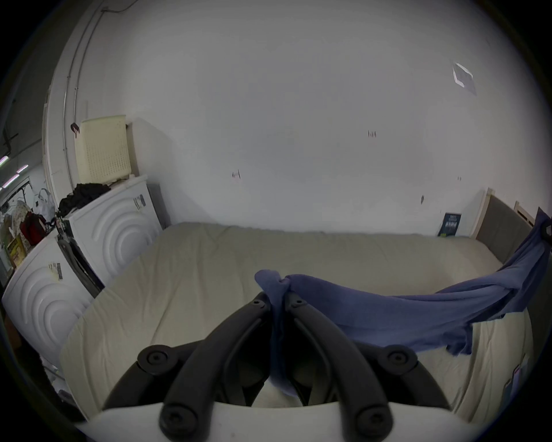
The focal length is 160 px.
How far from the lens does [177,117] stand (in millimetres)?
693

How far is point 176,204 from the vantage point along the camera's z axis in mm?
983

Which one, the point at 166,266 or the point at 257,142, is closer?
the point at 166,266

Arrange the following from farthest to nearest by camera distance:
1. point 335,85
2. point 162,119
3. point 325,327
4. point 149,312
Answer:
point 162,119, point 335,85, point 149,312, point 325,327

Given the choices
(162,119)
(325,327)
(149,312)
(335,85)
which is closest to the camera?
(325,327)

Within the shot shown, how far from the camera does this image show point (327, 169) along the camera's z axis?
0.684m

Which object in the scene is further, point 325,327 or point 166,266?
point 166,266

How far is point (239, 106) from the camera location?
625 mm

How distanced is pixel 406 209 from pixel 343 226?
0.362 metres

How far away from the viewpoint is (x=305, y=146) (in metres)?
0.660

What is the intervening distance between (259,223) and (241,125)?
1.706 feet

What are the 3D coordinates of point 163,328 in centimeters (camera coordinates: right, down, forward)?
(-32.5, 30.8, 33.0)

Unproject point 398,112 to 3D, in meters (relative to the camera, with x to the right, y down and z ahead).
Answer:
(0.537, -0.481, 0.474)

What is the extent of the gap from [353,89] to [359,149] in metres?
0.271

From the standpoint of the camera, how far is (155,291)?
445 mm

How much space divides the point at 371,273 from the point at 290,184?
518 mm

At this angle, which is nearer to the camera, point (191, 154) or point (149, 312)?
point (149, 312)

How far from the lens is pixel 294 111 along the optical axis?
59.5 cm

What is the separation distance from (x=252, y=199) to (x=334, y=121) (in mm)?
546

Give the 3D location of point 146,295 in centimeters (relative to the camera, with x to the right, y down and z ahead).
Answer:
(-46.4, 26.5, 42.3)

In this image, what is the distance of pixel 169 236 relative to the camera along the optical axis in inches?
30.55

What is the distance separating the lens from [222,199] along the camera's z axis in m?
0.881

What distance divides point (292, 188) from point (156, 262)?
721 mm
